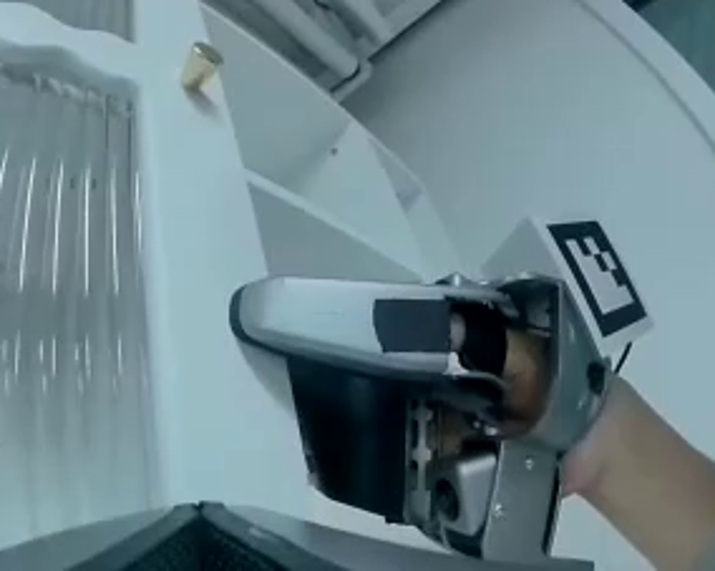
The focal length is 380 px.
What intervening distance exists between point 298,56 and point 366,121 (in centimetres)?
36.5

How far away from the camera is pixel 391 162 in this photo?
0.78 metres

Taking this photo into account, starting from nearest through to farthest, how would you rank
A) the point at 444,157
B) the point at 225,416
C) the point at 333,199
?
the point at 225,416 → the point at 333,199 → the point at 444,157

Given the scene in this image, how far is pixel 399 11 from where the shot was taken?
1.29 meters

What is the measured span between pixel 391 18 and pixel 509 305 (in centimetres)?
148.3

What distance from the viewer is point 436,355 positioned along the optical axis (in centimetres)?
13.7

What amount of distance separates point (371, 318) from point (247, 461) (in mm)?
66

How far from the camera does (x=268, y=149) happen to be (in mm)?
641

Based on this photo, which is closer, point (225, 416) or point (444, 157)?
point (225, 416)

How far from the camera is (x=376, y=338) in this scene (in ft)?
0.43

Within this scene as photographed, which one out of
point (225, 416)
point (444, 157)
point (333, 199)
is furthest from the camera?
point (444, 157)

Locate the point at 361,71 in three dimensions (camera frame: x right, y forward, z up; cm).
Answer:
(5.3, 126.3, 71.2)

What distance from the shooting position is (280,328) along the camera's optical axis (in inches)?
4.99

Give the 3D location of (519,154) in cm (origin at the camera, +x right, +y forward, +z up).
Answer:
(47.2, 112.8, 36.3)

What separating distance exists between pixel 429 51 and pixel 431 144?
38.7 cm

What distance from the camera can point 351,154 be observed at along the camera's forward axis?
0.66m

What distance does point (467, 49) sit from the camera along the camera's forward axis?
1277mm

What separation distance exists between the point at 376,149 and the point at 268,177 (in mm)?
207

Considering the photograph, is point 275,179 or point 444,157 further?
point 444,157

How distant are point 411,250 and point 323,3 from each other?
1307 millimetres

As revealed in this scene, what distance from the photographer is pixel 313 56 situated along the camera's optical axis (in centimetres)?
115.5

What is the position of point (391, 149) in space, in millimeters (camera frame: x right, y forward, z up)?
(130, 1347, 459)

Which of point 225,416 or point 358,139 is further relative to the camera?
point 358,139
